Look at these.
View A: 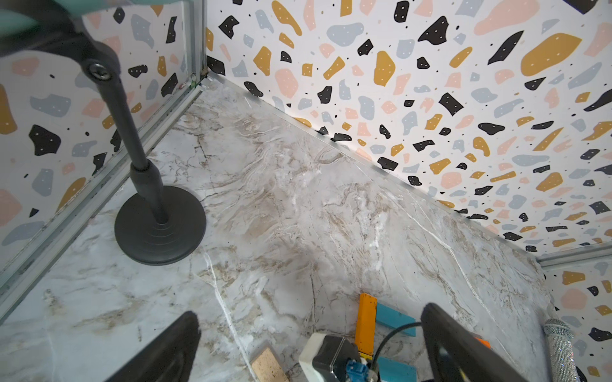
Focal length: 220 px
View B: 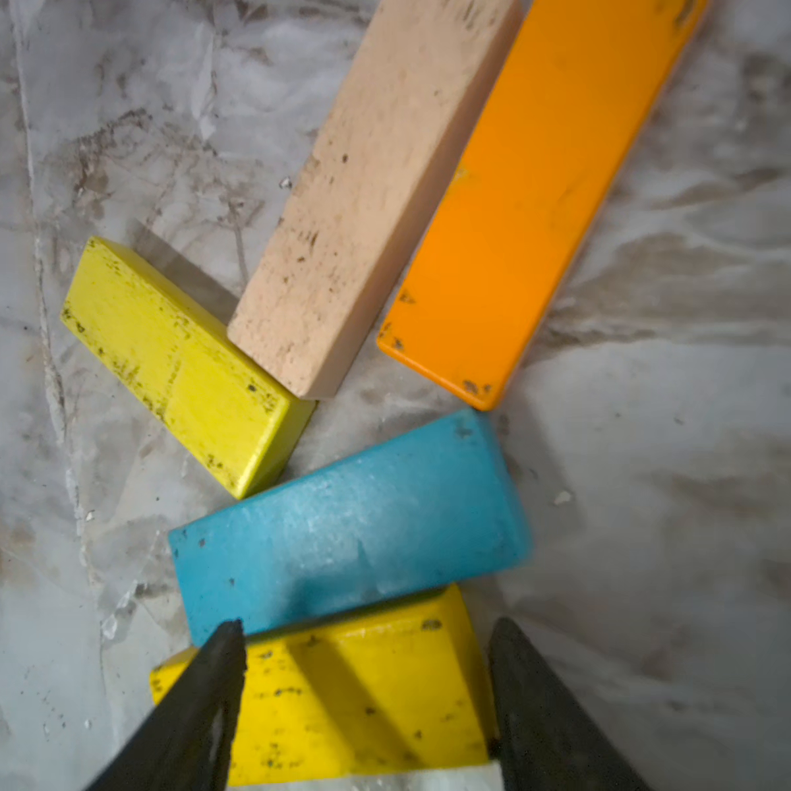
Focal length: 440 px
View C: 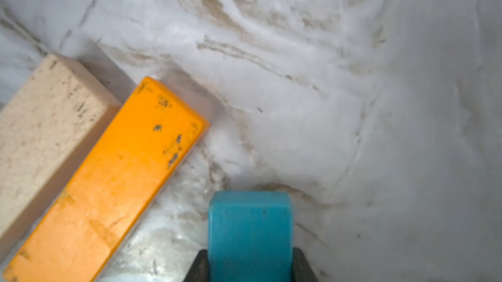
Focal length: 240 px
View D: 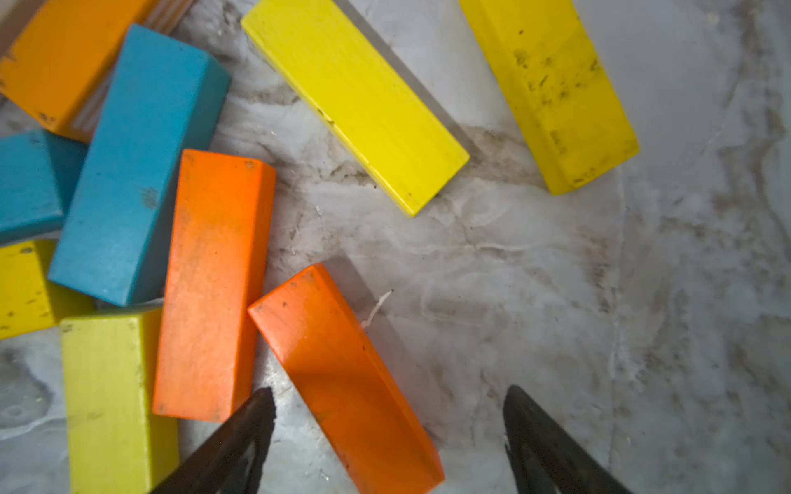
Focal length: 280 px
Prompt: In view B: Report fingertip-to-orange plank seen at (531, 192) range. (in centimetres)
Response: 9.2 cm.

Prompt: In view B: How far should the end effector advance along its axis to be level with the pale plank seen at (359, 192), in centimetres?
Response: 4.4 cm.

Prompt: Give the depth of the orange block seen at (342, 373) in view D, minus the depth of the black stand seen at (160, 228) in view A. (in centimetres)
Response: -20.9 cm.

